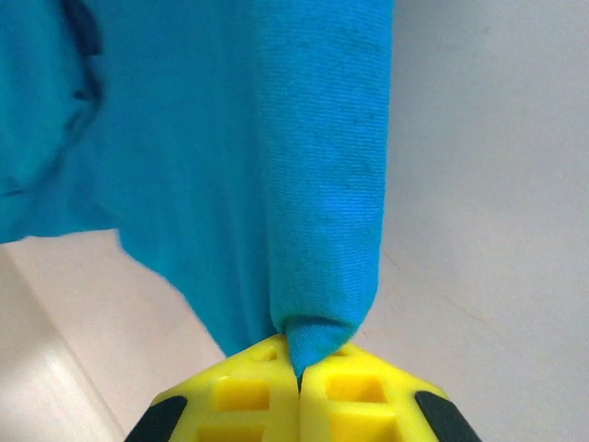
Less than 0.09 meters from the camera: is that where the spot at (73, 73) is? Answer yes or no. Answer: No
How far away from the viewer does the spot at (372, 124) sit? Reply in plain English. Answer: About 0.078 meters from the camera.
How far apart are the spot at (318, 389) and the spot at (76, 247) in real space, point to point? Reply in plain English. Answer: Best guess: 0.312 meters.
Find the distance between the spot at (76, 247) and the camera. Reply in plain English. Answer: Around 0.311 meters.
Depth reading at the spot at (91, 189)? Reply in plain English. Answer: About 0.238 meters from the camera.
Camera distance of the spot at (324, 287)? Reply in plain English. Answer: Depth: 0.080 meters.
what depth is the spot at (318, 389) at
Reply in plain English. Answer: 0.066 meters, roughly.
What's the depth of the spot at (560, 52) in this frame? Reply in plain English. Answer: The camera is 0.099 meters from the spot at (560, 52).
